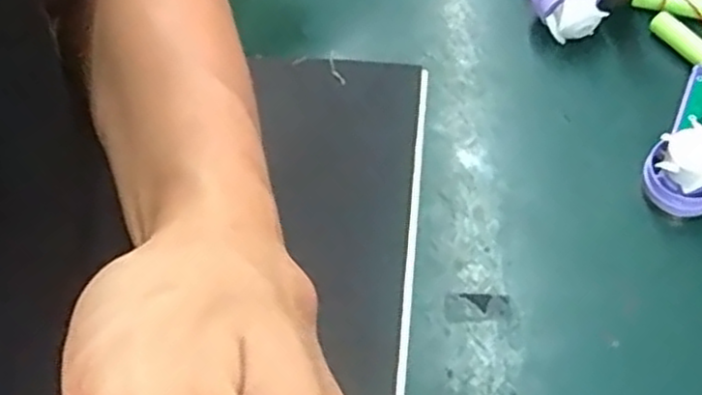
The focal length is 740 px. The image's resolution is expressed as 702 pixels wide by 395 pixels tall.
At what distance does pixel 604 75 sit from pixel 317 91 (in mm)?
169

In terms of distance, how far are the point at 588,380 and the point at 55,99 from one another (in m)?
0.249

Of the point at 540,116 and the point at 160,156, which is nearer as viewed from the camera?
the point at 160,156

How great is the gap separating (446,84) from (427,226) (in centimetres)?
10.1

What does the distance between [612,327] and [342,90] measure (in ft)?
0.640

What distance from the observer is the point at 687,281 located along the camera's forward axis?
34.3 centimetres

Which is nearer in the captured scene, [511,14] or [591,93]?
[591,93]

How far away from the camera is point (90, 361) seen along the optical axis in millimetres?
161

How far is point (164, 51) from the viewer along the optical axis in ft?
0.986

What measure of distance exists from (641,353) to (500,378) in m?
0.066

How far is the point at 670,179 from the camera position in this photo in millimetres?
343

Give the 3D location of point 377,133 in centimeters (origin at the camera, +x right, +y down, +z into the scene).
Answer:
(1.5, -3.5, 39.9)

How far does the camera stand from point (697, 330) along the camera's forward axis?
0.328 m

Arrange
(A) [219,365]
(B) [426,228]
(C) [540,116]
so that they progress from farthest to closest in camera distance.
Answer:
(C) [540,116], (B) [426,228], (A) [219,365]

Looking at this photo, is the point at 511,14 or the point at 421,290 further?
the point at 511,14

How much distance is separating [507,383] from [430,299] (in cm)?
5.2

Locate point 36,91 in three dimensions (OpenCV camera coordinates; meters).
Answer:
(-0.114, -0.040, 0.287)

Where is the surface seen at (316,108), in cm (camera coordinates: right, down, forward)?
(-1.8, -5.0, 41.1)

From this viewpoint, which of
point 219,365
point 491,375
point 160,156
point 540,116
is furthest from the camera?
point 540,116

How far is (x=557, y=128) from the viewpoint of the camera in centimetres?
40.3

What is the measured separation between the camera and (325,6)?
0.474 m

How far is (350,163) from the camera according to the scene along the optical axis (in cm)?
39.0

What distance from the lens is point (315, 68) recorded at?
43.2cm
